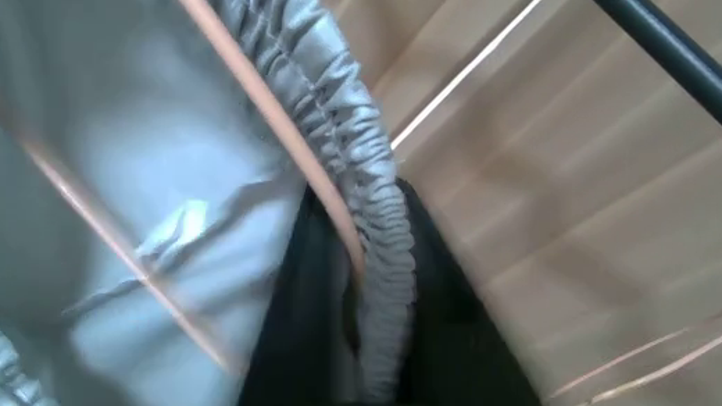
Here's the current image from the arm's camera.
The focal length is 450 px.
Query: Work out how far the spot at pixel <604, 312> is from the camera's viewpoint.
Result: 62 cm
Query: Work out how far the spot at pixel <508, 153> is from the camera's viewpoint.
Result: 60 cm
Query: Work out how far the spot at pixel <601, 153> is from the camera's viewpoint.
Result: 54 cm
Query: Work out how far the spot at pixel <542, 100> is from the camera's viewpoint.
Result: 55 cm
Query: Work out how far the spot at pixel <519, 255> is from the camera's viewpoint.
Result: 65 cm
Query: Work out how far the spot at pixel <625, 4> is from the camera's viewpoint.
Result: 29 cm
